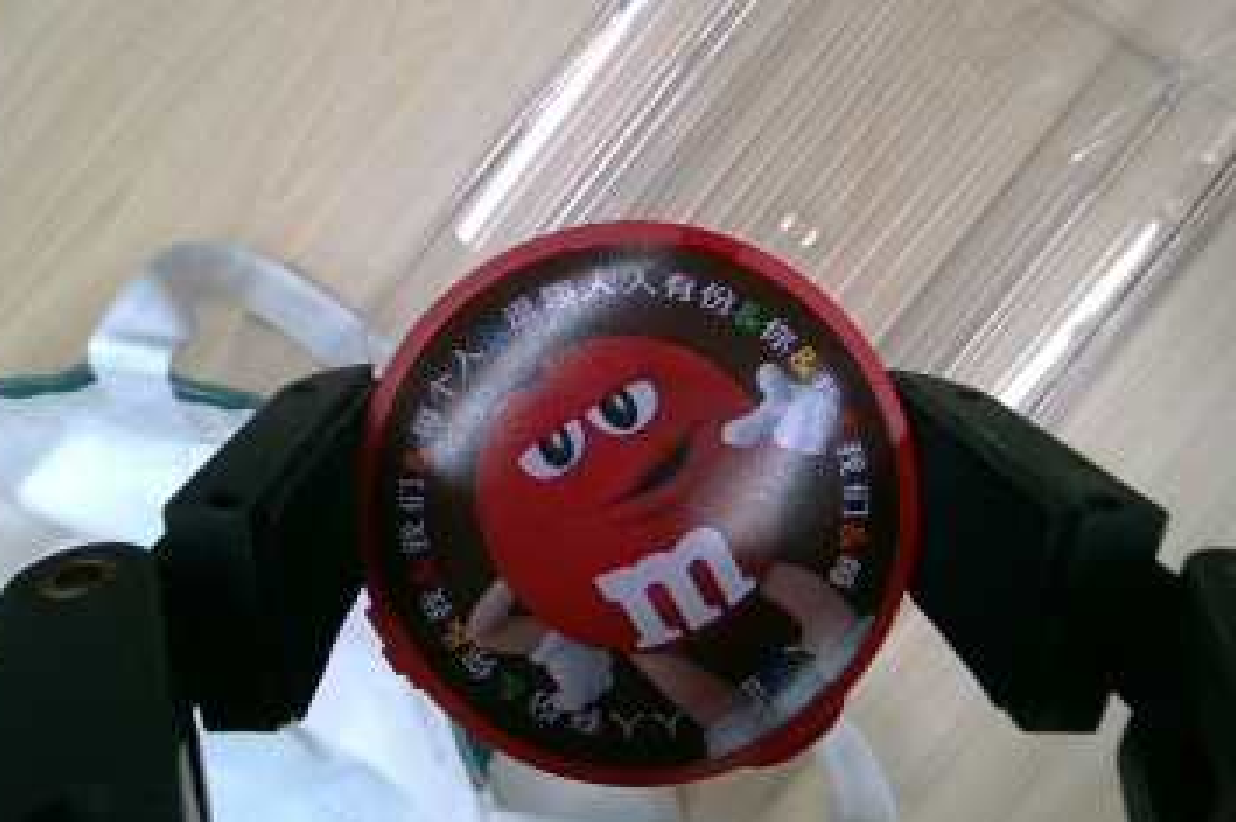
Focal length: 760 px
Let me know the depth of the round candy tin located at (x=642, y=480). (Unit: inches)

3.5

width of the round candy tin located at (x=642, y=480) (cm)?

6.5

